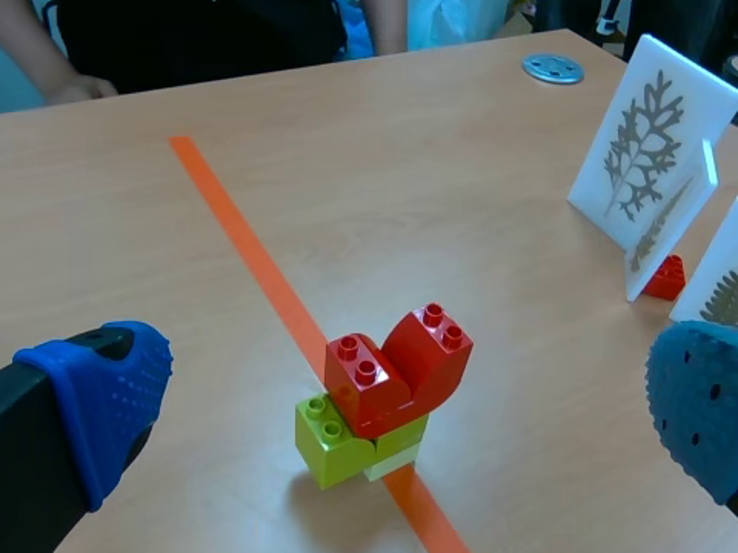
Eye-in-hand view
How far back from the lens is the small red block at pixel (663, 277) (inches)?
Its depth is about 18.0 inches.
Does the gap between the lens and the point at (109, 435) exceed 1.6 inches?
yep
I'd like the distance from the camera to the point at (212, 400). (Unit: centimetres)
The point at (212, 400) sits about 35.5 centimetres away.
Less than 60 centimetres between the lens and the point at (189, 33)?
nope
